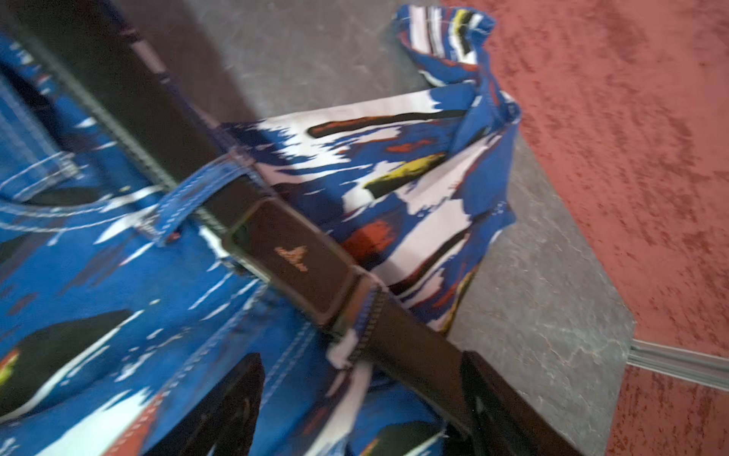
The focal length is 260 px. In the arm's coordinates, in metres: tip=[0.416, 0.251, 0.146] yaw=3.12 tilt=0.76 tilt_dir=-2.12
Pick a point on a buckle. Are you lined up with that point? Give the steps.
Buckle: pixel (282, 247)
Going straight down, the gripper lands at: (311, 331)
Offset right in the image: about -0.022 m
Offset up in the image: about 0.048 m
Image right, in the arm's axes = (cos(yaw), sin(yaw)) = (cos(3.12), sin(3.12)) = (-1.000, 0.022)
Image up, in the arm's axes = (-sin(yaw), cos(yaw)) = (-0.022, -1.000)
Move = offset right * image right + offset up * image up = -0.022 * (-1.000, 0.022) + 0.048 * (-0.022, -1.000) = (0.021, -0.048) m
Goal = tip + move = (0.416, 0.251) + (0.021, -0.048) = (0.437, 0.203) m
Length of the move = sqrt(0.021^2 + (-0.048)^2) = 0.052 m
Lined up (within 0.02 m)? 0.052 >= 0.02, so no
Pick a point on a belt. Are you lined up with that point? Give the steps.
Belt: pixel (62, 29)
Going straight down, the gripper lands at: (311, 331)
Offset right in the image: about -0.131 m
Offset up in the image: about 0.139 m
Image right, in the arm's axes = (cos(yaw), sin(yaw)) = (cos(3.12), sin(3.12)) = (-1.000, 0.022)
Image up, in the arm's axes = (-sin(yaw), cos(yaw)) = (-0.022, -1.000)
Move = offset right * image right + offset up * image up = -0.131 * (-1.000, 0.022) + 0.139 * (-0.022, -1.000) = (0.128, -0.142) m
Goal = tip + move = (0.416, 0.251) + (0.128, -0.142) = (0.544, 0.109) m
Length of the move = sqrt(0.128^2 + (-0.142)^2) = 0.191 m
Lined up (within 0.02 m)? 0.191 >= 0.02, so no
